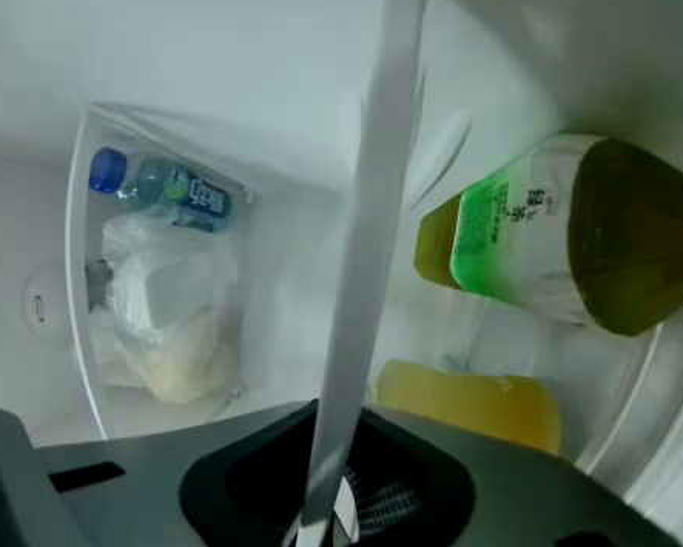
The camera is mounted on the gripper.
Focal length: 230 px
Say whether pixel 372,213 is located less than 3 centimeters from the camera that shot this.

No.

